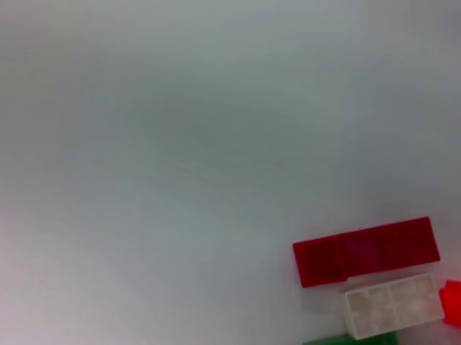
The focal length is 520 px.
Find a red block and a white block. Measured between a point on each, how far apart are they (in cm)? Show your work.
Red block: at (365, 251), depth ~ 18.8 cm
White block: at (392, 306), depth ~ 18.3 cm
Offset in the image plane ~ 2.0 cm
Depth offset = 18.8 - 18.3 = 0.5 cm
Distance = sqrt(offset in the image plane**2 + depth offset**2) = sqrt(2.0**2 + 0.5**2) = 2.1 cm
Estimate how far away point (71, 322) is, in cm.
18.7
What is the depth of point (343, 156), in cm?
20.0
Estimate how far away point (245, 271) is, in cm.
19.1
